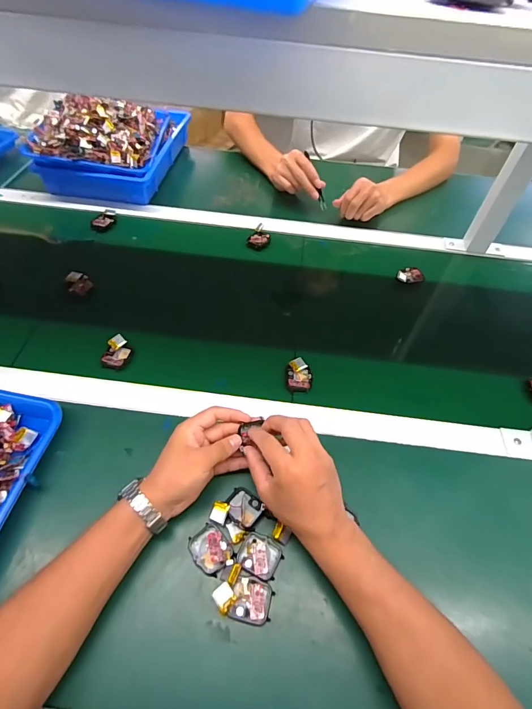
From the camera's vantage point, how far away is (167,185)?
2.769 feet

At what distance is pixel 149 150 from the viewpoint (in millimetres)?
778

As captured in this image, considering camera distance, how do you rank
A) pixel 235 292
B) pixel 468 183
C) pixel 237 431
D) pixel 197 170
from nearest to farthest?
pixel 237 431 → pixel 468 183 → pixel 197 170 → pixel 235 292

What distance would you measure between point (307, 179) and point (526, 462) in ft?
2.010

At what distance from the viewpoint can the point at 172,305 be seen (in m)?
1.190

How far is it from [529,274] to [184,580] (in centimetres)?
79.9

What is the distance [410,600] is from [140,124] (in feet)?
3.139

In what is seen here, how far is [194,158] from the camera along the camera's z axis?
1017mm

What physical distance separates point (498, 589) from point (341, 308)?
0.929 metres

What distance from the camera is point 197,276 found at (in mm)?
1101

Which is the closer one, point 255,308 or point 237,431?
point 237,431

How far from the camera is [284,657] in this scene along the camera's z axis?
1.184ft

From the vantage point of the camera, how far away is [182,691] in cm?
34.0

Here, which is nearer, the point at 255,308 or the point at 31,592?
the point at 31,592

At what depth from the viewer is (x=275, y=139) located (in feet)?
3.385

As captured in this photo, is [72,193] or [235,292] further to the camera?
[235,292]

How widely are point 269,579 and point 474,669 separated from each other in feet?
0.621

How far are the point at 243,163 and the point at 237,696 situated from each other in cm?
96.7

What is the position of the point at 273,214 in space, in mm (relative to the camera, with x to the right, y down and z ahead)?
(17, -319, 854)

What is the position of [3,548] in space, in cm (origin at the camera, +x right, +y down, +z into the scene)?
(-27.4, 20.3, 39.2)

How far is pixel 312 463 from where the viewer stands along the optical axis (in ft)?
1.213

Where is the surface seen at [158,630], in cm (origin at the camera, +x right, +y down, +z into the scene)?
(-10.4, 26.7, 36.3)

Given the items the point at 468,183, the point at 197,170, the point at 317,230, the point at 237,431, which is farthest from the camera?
the point at 197,170
